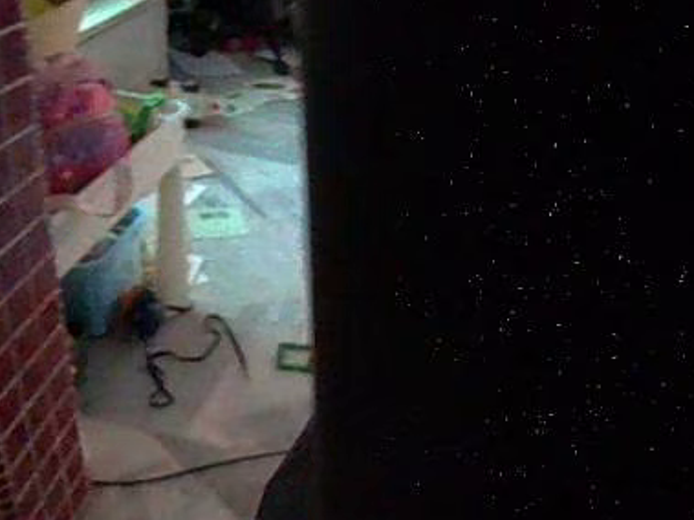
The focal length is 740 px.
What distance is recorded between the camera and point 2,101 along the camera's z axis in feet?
2.24

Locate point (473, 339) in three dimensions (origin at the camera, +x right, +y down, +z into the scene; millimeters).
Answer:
(11, 7, 65)

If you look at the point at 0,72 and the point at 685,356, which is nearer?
the point at 685,356

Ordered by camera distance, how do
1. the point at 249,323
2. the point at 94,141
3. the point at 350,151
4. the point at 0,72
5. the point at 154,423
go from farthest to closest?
1. the point at 249,323
2. the point at 154,423
3. the point at 94,141
4. the point at 0,72
5. the point at 350,151

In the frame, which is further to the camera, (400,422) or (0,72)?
(0,72)

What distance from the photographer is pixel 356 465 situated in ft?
0.22

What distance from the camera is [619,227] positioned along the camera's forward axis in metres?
0.06

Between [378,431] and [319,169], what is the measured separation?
24 mm

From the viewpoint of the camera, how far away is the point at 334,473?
67 mm

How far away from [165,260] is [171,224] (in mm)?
71

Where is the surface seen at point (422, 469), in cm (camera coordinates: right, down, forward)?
(0.7, 1.9, 6.7)

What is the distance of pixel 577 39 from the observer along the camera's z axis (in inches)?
2.37

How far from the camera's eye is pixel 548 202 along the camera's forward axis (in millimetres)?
62

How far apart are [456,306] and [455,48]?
0.072ft

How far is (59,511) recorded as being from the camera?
948 mm

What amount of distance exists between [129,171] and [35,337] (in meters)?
0.32

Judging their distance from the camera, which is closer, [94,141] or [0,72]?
[0,72]

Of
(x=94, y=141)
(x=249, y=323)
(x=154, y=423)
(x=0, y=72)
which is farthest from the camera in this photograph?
(x=249, y=323)

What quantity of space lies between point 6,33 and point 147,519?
0.65 meters

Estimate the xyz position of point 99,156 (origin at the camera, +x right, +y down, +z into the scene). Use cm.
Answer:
(-31.4, -13.1, 97.5)

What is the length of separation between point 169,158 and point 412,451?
3.908 ft

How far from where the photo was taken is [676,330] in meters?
0.06

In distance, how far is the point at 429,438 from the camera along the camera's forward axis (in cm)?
6.7
